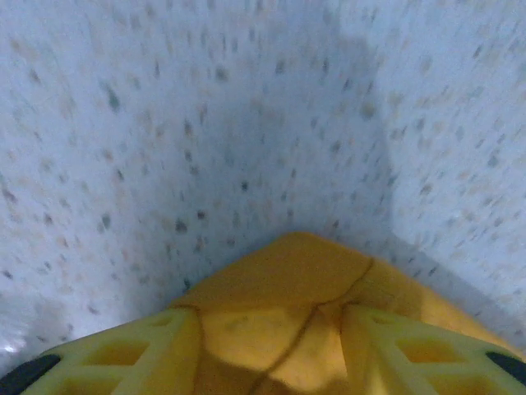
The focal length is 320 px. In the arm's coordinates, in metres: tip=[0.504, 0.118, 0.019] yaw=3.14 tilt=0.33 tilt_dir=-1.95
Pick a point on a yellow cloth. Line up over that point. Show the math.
Yellow cloth: pixel (269, 310)
Where the gripper would land: (269, 320)
Error right in the picture ~ 0.000 m
Error up in the picture ~ 0.005 m
Picture right, in the arm's axes = (cos(yaw), sin(yaw)) = (cos(3.14), sin(3.14)) = (-1.000, 0.002)
Picture up, in the arm's axes = (-sin(yaw), cos(yaw)) = (-0.002, -1.000)
Move = error right * picture right + error up * picture up = 0.000 * (-1.000, 0.002) + 0.005 * (-0.002, -1.000) = (0.000, -0.005) m
Goal = tip + move = (0.504, 0.118) + (0.000, -0.005) = (0.504, 0.113) m
Length of the move = sqrt(0.000**2 + (-0.005)**2) = 0.005 m
Lined up to begin with (within 0.02 m)? 0.005 < 0.02, so yes
